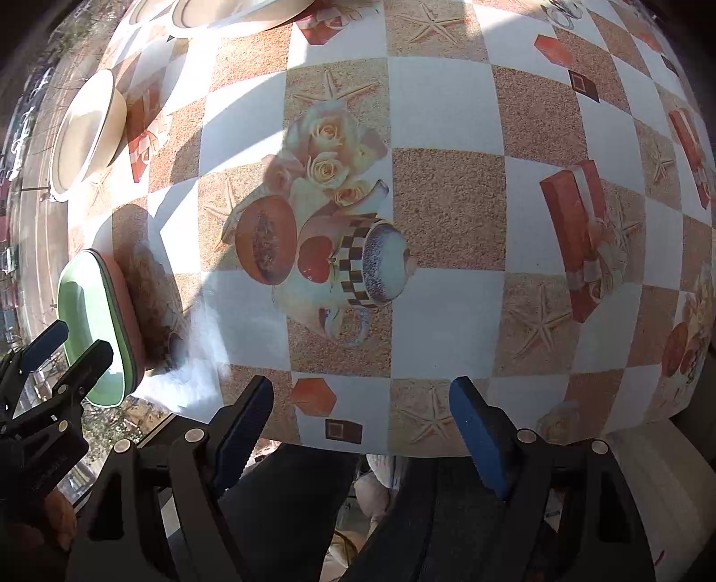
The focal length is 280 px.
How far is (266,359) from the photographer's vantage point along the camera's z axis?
0.608 feet

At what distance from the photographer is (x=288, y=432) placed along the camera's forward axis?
198mm

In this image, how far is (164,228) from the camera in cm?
17.6

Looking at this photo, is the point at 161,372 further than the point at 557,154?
Yes

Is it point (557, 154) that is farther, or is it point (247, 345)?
point (247, 345)

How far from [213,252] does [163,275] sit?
62 mm

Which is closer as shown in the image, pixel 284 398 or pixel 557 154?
pixel 557 154

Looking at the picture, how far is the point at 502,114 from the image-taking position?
124 mm

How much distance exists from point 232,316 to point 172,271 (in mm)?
67

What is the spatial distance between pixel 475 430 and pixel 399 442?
11.8 centimetres

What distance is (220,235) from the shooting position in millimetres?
169

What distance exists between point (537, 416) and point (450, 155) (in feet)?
0.619

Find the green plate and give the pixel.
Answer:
[90,323]

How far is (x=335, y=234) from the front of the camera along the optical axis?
15.8 centimetres

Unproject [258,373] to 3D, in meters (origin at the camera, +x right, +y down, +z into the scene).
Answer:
(-0.074, 0.050, 0.189)

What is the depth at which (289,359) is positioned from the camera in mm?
182

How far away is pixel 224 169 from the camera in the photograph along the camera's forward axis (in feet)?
0.519

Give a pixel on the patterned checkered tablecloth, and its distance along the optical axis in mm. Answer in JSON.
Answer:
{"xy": [447, 201], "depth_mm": 144}

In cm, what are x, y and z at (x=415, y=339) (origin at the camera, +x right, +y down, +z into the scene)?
(3.3, 2.1, 16.5)
